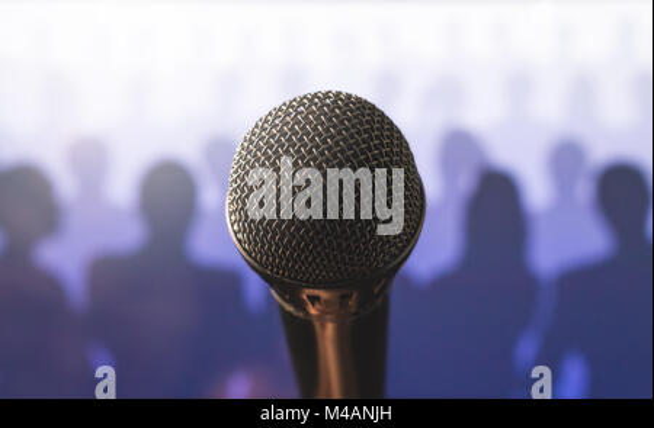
Query: The microphone is how far from the camera? Use centimetres.
Result: 18.8 centimetres
Query: What depth would a depth sensor at the camera report for point (x=243, y=161)? Use centimetres.
Result: 19.6 centimetres
Query: Tell me how far into the scene the microphone mesh grille sits, measured from the camera. Use centimetres.
Result: 18.8 centimetres
Query: Less than 10 centimetres between the lens and point (x=256, y=203)?
Result: Nope
Query: Camera distance of point (x=378, y=147)? Use centimetres.
Result: 19.2 centimetres
